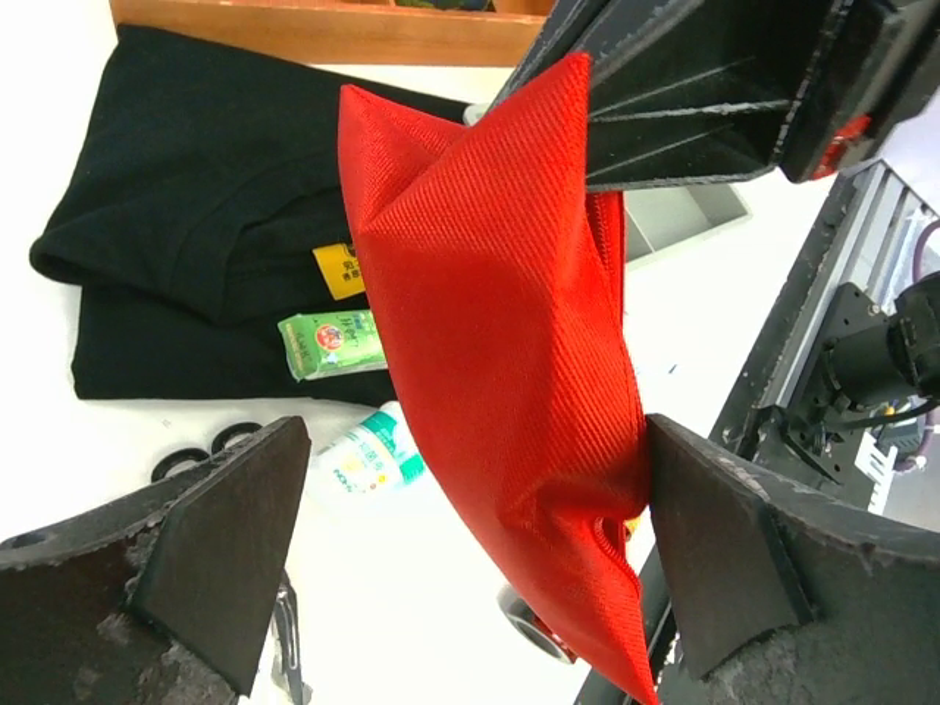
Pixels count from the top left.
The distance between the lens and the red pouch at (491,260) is 12.0 centimeters.
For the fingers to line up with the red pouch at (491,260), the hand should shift 0.5 centimeters to the right.
